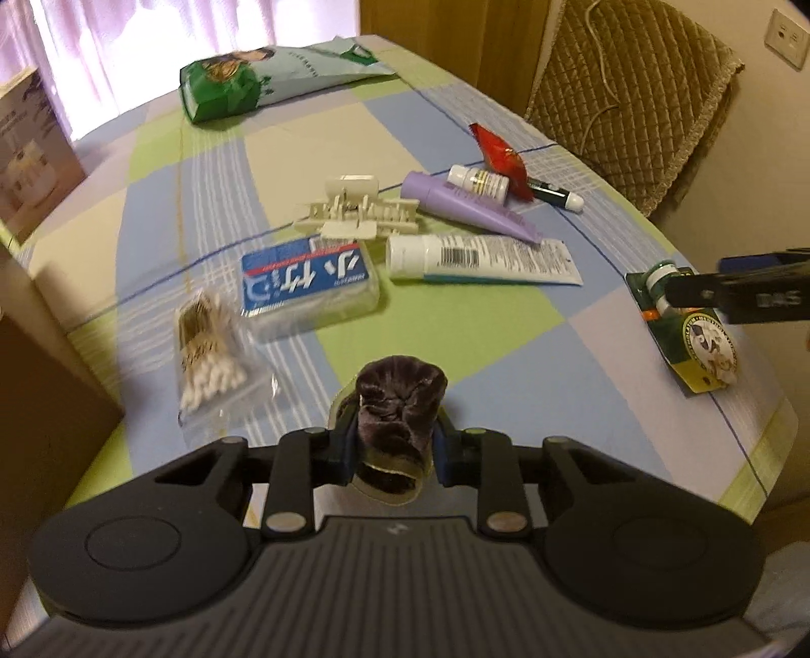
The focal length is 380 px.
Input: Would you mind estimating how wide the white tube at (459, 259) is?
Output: 1.2 inches
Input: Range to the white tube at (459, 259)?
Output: 9.2 inches
